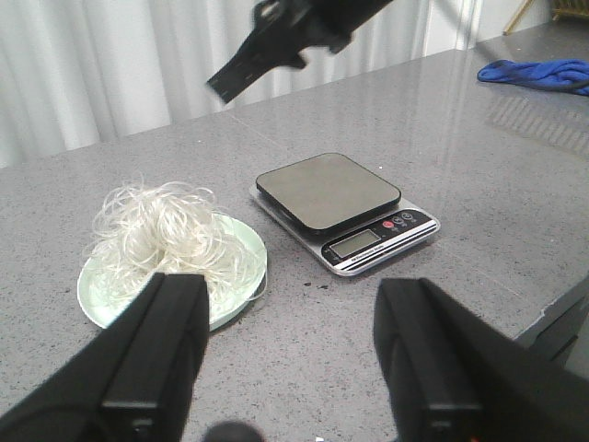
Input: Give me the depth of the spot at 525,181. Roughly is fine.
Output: 0.61 m
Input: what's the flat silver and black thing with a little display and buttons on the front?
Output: it's a digital scale.
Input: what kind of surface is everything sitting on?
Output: it's all on a grey speckled countertop.
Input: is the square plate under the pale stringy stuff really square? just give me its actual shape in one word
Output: round
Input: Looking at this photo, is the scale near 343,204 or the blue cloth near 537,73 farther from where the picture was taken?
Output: The blue cloth
